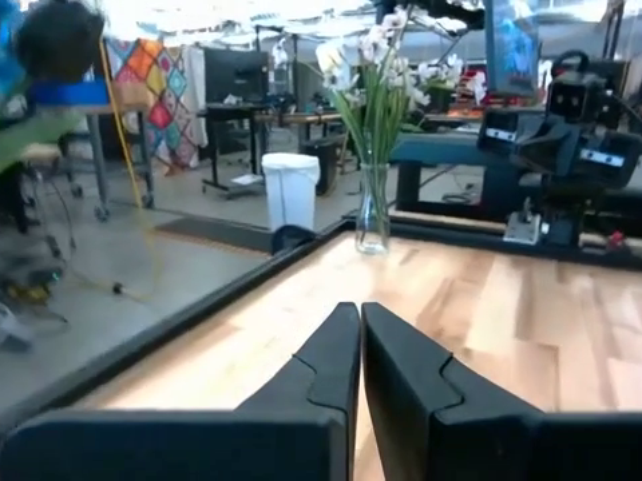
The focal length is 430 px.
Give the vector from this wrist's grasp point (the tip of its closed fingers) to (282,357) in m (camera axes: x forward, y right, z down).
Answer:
(0.311, -0.047, 0.094)

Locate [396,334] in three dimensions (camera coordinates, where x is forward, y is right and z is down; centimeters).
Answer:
(8.5, 1.5, 1.9)

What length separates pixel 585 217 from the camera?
66.9 centimetres

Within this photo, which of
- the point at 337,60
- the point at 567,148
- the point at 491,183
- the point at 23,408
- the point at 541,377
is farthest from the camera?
the point at 491,183

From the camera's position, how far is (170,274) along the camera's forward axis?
2676 millimetres

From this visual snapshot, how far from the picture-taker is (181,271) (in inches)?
107.15

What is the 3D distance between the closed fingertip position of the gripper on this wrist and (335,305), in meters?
0.42

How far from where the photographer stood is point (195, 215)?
3888mm

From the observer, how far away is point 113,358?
39.6 centimetres

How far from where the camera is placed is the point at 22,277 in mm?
2590

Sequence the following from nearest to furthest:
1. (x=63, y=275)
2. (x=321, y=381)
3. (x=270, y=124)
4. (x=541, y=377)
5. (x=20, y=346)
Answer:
(x=321, y=381) → (x=541, y=377) → (x=20, y=346) → (x=63, y=275) → (x=270, y=124)

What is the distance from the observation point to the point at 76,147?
161.14 inches

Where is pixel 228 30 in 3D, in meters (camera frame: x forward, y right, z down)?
(5.158, -1.105, -2.511)

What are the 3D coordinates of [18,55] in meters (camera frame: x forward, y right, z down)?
(0.191, -0.135, -0.082)

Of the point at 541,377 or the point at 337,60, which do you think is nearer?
the point at 541,377

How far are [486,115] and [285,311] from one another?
369mm

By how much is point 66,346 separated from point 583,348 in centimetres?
208.1

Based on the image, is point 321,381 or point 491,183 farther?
point 491,183

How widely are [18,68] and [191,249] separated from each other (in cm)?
302.8

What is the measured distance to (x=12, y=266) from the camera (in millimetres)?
2743

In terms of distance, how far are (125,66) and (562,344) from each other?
568.0cm

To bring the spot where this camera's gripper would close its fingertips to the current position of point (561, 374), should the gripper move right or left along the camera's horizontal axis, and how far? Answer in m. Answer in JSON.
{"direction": "right", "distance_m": 0.211}

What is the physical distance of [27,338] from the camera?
1965 millimetres

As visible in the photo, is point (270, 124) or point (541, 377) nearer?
point (541, 377)

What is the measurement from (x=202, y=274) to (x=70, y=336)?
837mm

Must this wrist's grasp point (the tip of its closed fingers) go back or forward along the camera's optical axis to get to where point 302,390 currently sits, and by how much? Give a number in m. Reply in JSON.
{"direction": "back", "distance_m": 0.047}

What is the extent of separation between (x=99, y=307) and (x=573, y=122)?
7.669ft
